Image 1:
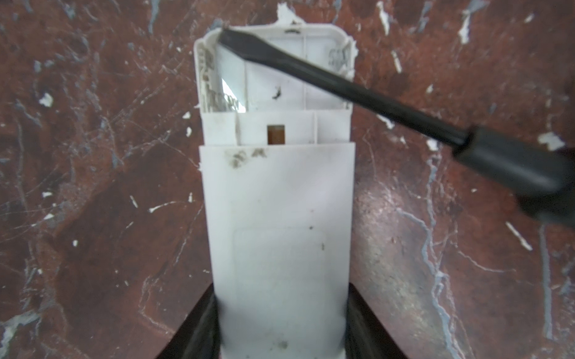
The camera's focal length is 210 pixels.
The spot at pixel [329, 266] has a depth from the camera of 75 mm.
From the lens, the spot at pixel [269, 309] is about 78 mm away.
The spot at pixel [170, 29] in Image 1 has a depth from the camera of 79 mm.
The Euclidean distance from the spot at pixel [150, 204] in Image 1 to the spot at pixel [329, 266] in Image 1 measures 84 mm.
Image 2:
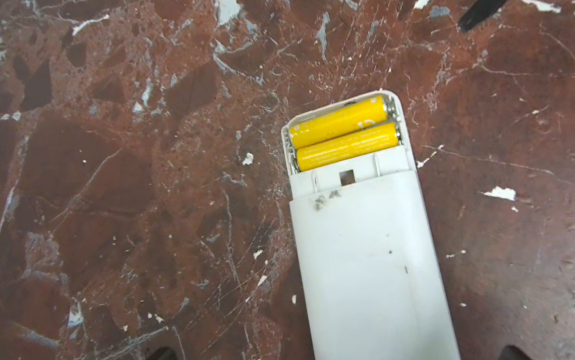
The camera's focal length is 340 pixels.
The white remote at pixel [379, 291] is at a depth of 124 mm.
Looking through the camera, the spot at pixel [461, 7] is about 136 mm away.
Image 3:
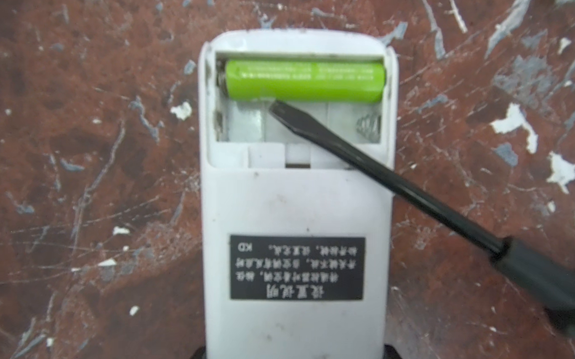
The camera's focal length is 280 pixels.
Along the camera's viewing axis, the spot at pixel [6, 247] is 97 mm out.
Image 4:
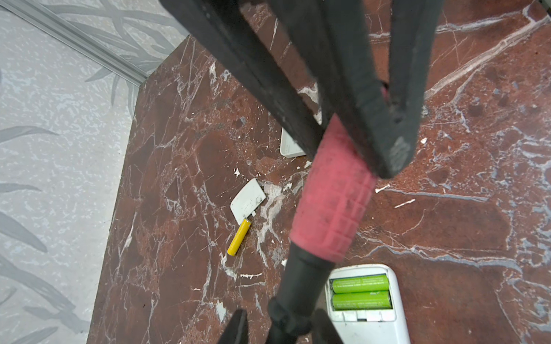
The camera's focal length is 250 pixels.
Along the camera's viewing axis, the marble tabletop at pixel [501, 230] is 151 mm out.
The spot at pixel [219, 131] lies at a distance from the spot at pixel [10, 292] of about 456 mm.
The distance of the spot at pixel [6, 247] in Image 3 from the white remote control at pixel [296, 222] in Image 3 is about 98 mm.
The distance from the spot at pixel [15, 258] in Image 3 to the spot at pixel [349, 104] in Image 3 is 118 mm.
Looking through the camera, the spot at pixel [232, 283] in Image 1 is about 76 mm away.
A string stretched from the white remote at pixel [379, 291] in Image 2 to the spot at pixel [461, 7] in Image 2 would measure 117 mm.
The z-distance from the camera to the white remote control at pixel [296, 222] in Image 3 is 76 mm.
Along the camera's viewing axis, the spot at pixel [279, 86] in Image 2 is 168 mm out.
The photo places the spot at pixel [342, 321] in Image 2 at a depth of 129 mm.
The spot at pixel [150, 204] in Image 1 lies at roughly 97 mm from the camera.
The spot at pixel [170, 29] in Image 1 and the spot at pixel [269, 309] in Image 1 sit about 107 mm from each other.
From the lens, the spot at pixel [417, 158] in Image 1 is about 82 mm away.
